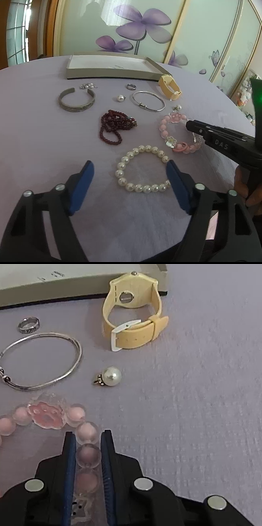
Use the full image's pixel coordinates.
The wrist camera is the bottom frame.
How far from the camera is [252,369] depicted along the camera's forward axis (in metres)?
0.176

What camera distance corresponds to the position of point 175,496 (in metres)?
0.078

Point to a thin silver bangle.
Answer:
(38, 361)

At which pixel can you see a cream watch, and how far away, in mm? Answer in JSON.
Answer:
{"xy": [134, 308], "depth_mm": 233}

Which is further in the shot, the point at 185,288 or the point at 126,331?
the point at 185,288

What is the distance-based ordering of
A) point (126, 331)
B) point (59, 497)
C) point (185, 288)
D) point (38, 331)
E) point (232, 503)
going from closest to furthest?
point (59, 497), point (232, 503), point (126, 331), point (38, 331), point (185, 288)

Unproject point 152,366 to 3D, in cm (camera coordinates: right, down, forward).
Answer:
(1.6, -2.1, 17.7)

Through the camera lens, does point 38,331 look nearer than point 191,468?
No

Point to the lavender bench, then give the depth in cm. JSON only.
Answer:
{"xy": [244, 398], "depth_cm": 15.8}

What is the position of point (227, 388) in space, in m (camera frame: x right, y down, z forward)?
(0.070, -0.003, 0.163)

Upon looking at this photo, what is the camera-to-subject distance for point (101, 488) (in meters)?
0.117

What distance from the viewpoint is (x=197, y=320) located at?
219 millimetres

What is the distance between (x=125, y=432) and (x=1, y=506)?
8.9 cm

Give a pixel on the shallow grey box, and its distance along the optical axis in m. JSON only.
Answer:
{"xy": [50, 291], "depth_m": 0.235}

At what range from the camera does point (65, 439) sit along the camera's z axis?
10.9 centimetres

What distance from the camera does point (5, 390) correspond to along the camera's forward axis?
0.531 feet

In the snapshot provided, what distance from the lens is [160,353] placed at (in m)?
0.188

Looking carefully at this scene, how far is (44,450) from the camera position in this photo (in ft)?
0.430

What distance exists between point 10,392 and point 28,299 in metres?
0.136

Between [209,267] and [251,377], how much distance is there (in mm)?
239

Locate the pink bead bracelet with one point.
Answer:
(8, 430)

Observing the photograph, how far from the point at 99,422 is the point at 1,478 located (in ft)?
0.224
